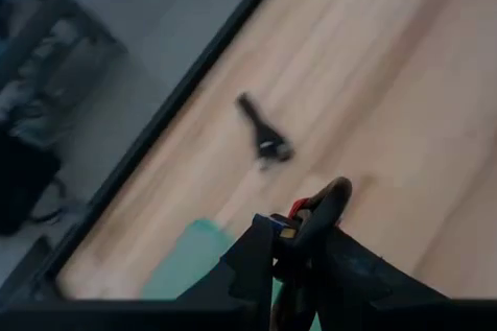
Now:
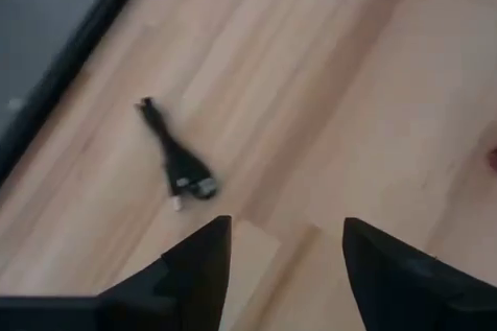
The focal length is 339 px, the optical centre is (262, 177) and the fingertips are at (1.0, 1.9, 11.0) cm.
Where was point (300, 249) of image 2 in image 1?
[358, 194]
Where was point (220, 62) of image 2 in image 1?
[299, 66]
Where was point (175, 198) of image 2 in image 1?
[260, 162]
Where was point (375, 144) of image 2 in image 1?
[425, 109]
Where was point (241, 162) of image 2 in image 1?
[312, 134]
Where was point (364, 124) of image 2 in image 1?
[416, 96]
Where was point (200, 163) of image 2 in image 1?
[280, 137]
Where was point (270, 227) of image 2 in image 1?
[333, 178]
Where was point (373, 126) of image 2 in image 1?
[423, 97]
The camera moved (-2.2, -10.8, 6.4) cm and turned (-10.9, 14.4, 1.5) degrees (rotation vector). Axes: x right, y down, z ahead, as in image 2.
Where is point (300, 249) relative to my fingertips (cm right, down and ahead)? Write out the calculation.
Match in image 1: (358, 194)
Lens distortion: small
With the camera's turn undone = (358, 194) rotated by (10.9, -14.4, -1.5) degrees = (270, 128)
Disparity in y = 128 - 249 = -121 px
Pixels from centre = 128 - 177 = -49 px
Depth = (focal length * move down - pixels from centre * move ahead) / disparity = (339 * (-10.8) - (-49) * 6.4) / (-121) = (-3661.2 - (-313.6)) / (-121) = -3347.6 / (-121) = 27.7 cm
Right of the camera = (x - centre x) * depth / focal length = (300 - 262) * 27.7 / 339 = 3.1 cm
Down from the camera = (y - centre y) * depth / focal length = (249 - 177) * 27.7 / 339 = 5.9 cm
Offset = (right, down, depth) - fingertips = (3.1, 5.9, 27.7) - (1.0, 1.9, 11.0) = (2.1, 4.0, 16.7) cm
Between the fingers? no
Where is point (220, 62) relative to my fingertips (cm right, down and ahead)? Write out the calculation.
Match in image 1: (299, 66)
Lens distortion: small
With the camera's turn undone = (299, 66) rotated by (10.9, -14.4, -1.5) degrees = (208, -12)
Disparity in y = -12 - 62 = -74 px
Pixels from centre = -12 - 177 = -189 px
Depth = (focal length * move down - pixels from centre * move ahead) / disparity = (339 * (-10.8) - (-189) * 6.4) / (-74) = (-3661.2 - (-1209.6)) / (-74) = -2451.6 / (-74) = 33.1 cm
Right of the camera = (x - centre x) * depth / focal length = (220 - 262) * 33.1 / 339 = -4.1 cm
Down from the camera = (y - centre y) * depth / focal length = (62 - 177) * 33.1 / 339 = -11.2 cm
Offset = (right, down, depth) - fingertips = (-4.1, -11.2, 33.1) - (1.0, 1.9, 11.0) = (-5.1, -13.1, 22.1) cm
Between the fingers? no
